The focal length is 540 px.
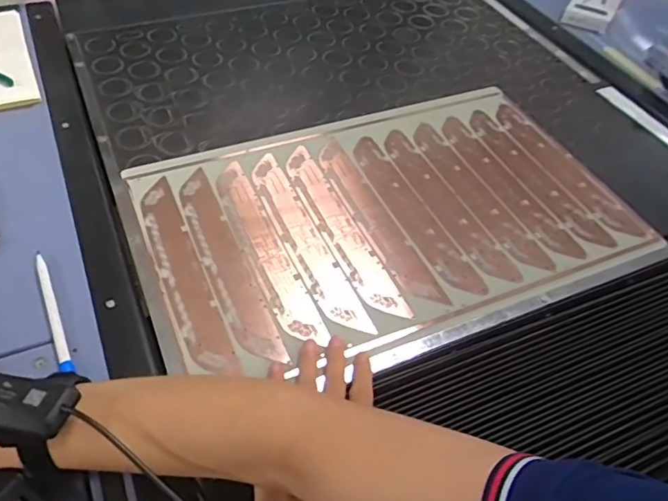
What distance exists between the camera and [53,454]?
346mm

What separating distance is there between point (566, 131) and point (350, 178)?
34.5cm

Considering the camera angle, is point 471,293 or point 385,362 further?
point 471,293

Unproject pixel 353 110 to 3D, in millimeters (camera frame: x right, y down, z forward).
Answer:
(24, -181, 699)

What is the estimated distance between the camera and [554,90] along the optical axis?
78.2 centimetres

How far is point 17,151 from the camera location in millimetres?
583

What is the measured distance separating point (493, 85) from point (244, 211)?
1.384 ft

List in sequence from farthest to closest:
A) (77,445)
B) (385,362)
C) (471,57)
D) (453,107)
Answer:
(471,57) → (453,107) → (385,362) → (77,445)

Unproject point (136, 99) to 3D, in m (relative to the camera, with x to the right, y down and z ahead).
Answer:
(-0.250, -0.191, 0.663)

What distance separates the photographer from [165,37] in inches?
29.84

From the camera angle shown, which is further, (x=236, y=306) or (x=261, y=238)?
(x=261, y=238)

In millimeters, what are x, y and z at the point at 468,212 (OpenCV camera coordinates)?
(146, -42, 599)

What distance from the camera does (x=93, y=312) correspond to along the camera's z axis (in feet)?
1.547

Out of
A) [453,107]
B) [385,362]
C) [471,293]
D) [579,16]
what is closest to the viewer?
[385,362]

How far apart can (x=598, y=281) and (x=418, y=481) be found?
1.225 feet

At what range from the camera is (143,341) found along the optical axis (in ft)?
1.508

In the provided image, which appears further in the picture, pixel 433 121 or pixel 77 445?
pixel 433 121

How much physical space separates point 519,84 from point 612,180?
194 mm

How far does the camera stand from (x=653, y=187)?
77.4 centimetres

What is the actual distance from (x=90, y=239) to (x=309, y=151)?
0.862ft

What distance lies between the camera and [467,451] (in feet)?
0.979

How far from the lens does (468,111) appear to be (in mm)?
710

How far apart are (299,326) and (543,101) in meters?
0.506
